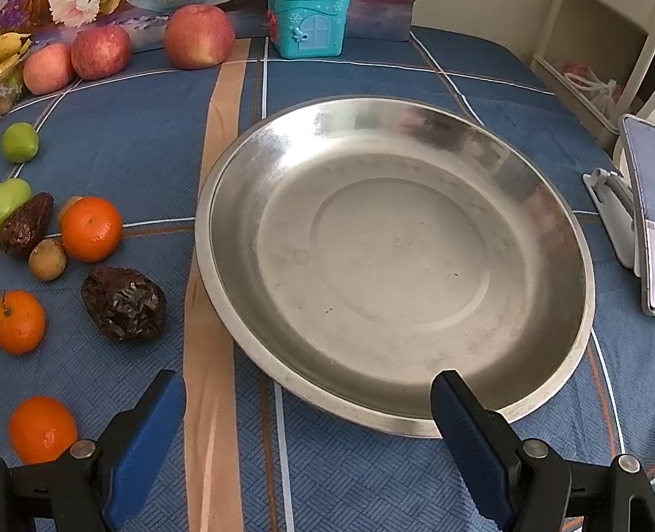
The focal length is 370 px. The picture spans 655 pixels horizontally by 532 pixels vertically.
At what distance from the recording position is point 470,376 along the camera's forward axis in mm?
173

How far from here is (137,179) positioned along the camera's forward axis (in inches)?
9.14

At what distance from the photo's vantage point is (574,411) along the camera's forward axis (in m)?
0.164

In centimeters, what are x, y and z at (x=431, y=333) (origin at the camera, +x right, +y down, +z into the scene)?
(5.6, 3.6, 18.7)

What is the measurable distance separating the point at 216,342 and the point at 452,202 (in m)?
0.181

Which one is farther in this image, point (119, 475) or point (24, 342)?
point (24, 342)

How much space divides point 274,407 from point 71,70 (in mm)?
453

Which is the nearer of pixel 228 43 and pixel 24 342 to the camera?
pixel 24 342

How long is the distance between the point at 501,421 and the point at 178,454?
136 mm

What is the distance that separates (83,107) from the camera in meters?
0.287

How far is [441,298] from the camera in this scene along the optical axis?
7.89 inches

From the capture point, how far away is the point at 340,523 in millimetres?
130

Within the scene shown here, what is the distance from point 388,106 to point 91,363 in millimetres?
262

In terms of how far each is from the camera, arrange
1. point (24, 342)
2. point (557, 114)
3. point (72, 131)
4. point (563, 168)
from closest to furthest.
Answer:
point (24, 342), point (72, 131), point (563, 168), point (557, 114)

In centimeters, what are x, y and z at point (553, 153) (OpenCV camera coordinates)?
(22.7, -11.3, 30.1)

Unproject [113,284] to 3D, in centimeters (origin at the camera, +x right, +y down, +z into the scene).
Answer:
(-10.3, 0.9, 15.5)

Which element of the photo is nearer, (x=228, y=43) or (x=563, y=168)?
(x=563, y=168)

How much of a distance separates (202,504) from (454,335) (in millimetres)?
152

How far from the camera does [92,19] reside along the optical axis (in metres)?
0.318

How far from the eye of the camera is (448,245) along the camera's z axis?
0.222 metres

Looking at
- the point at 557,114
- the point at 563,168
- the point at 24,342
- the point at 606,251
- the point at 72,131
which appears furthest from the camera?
the point at 557,114

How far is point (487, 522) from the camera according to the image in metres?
0.130

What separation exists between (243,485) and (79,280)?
15.3 centimetres
